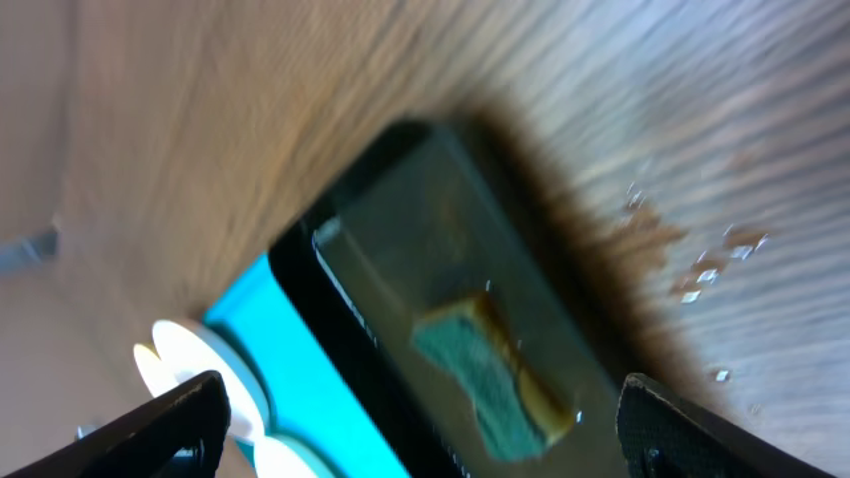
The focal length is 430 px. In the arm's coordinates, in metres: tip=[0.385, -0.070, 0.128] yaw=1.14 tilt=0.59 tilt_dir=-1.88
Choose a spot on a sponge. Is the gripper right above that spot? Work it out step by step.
Sponge: at (458, 336)
Spot straight below the gripper: (588, 196)
Gap right in the image ≈ -0.046 m
Gap up in the image ≈ -0.084 m
Image right, in the arm's axes = (cos(yaw), sin(yaw)) = (cos(1.14), sin(1.14)) = (0.418, 0.909)
Image up, in the arm's axes = (-sin(yaw), cos(yaw)) = (-0.909, 0.418)
Move = gap right × image right + gap up × image up = -0.046 × (0.418, 0.909) + (-0.084) × (-0.909, 0.418) = (0.057, -0.077) m
Target = tip + move = (0.385, -0.070) + (0.057, -0.077) = (0.442, -0.147) m
Distance to move = √(0.057² + (-0.077)²) = 0.096 m
Lined up (within 0.02 m)? 0.096 ≥ 0.02, so no
